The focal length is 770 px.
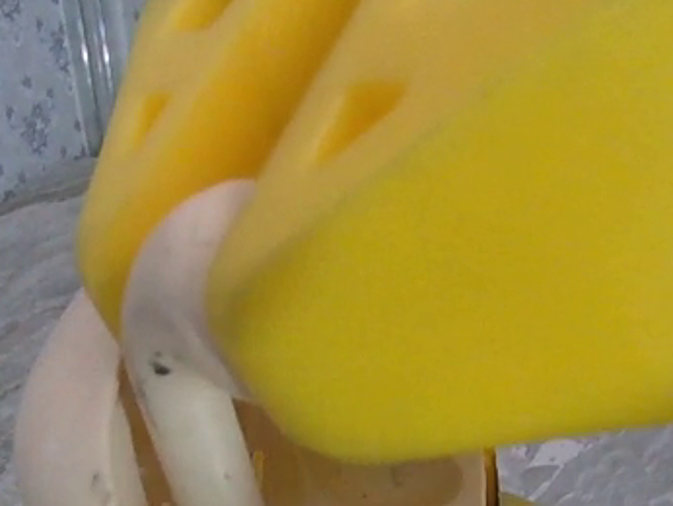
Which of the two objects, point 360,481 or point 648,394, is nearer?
point 648,394

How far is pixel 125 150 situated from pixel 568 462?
414 mm

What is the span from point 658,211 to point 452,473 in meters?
0.040

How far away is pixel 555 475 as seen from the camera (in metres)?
0.417

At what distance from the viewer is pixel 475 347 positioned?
0.038 m

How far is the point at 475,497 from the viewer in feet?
0.214

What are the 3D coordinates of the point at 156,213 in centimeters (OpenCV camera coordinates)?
(-1.3, -0.3, 5.4)

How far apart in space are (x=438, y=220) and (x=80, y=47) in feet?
2.643

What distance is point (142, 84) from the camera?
0.064 meters

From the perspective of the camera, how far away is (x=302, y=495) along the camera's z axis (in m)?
0.064

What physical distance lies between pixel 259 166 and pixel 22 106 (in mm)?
737

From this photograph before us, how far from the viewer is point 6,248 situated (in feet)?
2.034

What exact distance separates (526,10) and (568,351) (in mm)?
17

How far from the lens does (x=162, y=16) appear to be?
0.229 feet

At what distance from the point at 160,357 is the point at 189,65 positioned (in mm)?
23

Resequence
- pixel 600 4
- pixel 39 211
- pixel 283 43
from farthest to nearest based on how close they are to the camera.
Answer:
pixel 39 211, pixel 283 43, pixel 600 4

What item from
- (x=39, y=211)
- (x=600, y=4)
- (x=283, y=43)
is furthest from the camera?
(x=39, y=211)

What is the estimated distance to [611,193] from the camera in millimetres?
34

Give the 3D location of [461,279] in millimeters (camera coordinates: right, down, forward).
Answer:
(6, 1, 36)

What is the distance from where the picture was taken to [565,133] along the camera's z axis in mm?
33

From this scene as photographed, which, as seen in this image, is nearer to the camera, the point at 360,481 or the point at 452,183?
the point at 452,183

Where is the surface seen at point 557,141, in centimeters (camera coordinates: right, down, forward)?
(1.0, -0.5, 3.3)

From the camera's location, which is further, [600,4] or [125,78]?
[125,78]
